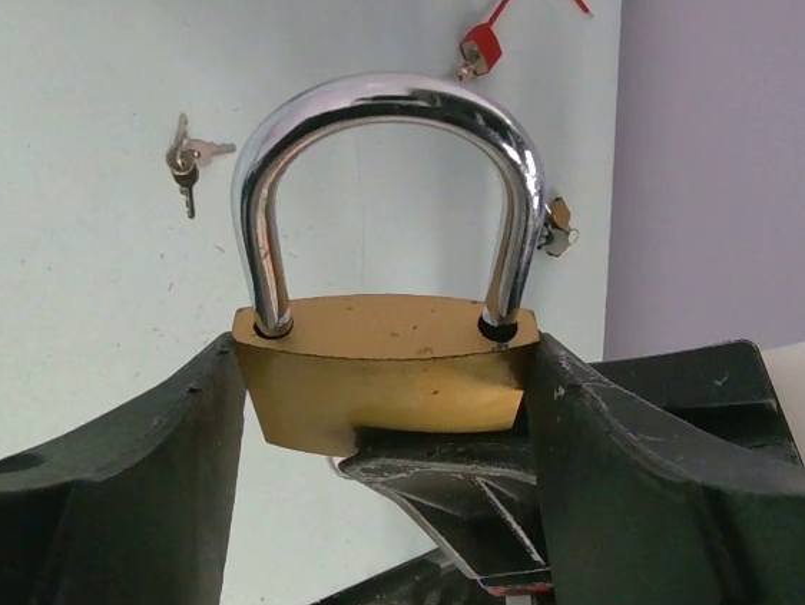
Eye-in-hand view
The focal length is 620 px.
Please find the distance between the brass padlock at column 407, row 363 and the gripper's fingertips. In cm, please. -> 2.2 centimetres
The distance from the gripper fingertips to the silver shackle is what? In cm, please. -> 7.1 centimetres
